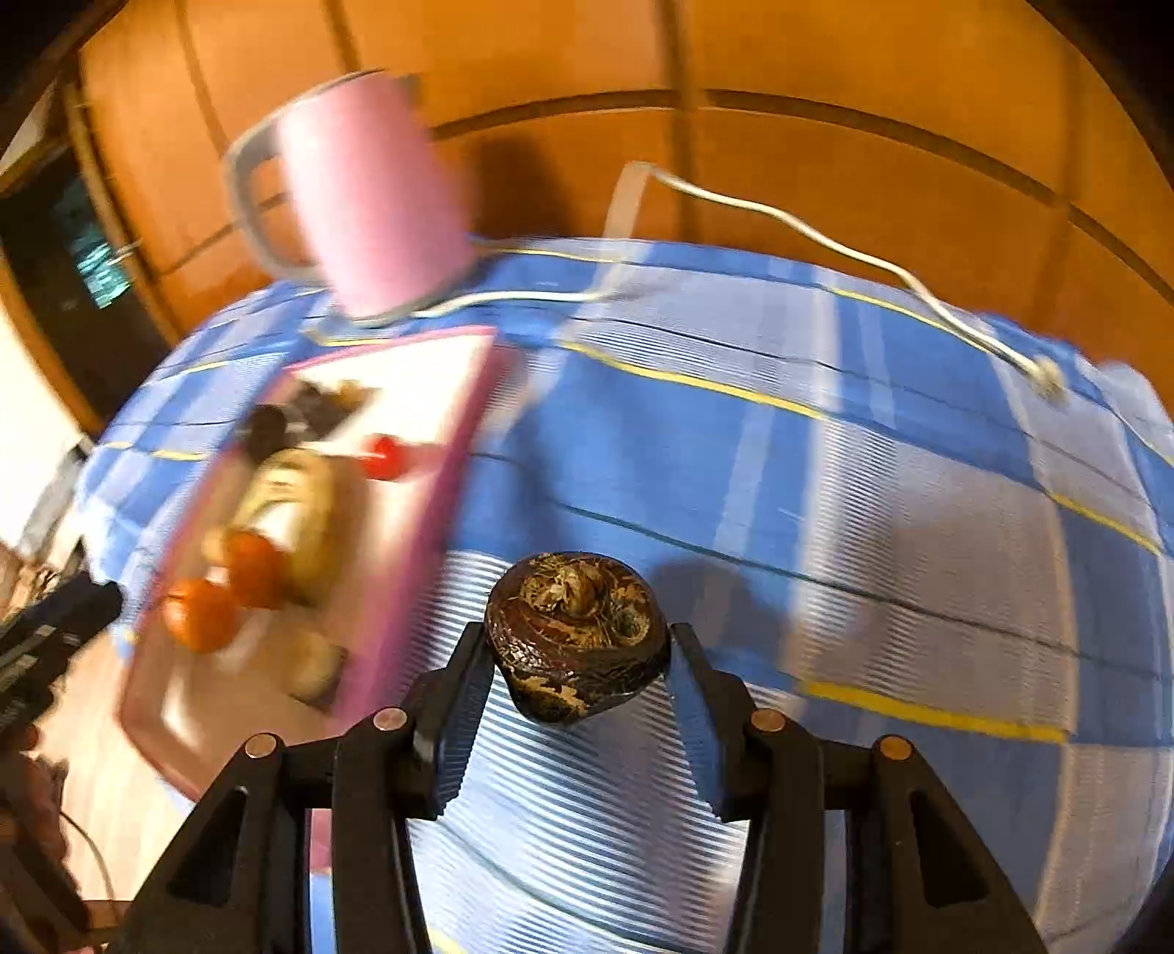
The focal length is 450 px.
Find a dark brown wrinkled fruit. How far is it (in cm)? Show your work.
Position in the image: (577, 630)
Edges: (497, 661), (654, 598)
Span in the image = √((654 − 497)² + (661 − 598)²) = 169 px
Physical span ≈ 4.2 cm
Depth = focal length × physical span / span in the image = 450 × 4.2 / 169 = 11.2 cm
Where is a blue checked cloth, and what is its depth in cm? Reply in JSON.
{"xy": [915, 548], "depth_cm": 17.2}
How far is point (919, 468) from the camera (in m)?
0.196
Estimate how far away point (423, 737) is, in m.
0.071
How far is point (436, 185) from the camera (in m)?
0.296
